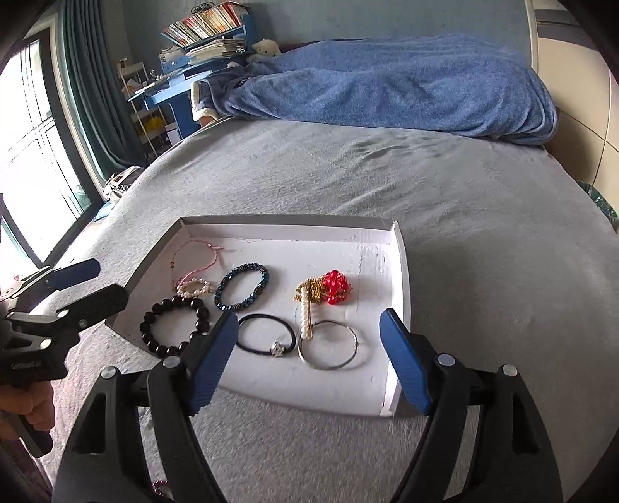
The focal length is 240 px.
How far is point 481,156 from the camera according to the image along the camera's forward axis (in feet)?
1.40

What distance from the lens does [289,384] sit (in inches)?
6.68

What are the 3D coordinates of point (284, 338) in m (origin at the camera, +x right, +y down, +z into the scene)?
(-0.019, 0.074, 0.200)

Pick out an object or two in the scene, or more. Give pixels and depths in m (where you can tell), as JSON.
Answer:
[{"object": "black hair tie", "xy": [266, 335]}, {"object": "bed", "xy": [484, 232], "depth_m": 0.257}]

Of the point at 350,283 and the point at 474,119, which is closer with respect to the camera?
the point at 350,283

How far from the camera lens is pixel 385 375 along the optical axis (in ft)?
0.53

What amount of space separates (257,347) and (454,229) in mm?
276

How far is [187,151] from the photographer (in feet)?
1.96

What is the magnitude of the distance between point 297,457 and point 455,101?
0.86 m

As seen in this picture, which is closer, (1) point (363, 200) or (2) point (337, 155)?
(1) point (363, 200)

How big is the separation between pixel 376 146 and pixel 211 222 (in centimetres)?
39.1

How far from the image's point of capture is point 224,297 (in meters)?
0.24

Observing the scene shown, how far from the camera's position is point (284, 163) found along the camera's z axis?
0.46 meters

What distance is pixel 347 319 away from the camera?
0.669 ft

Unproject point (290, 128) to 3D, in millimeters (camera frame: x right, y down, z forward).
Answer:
(-50, -393, 672)

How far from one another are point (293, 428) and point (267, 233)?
8.50 inches

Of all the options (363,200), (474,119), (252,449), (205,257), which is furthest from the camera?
(474,119)

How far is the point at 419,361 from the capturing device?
0.236ft
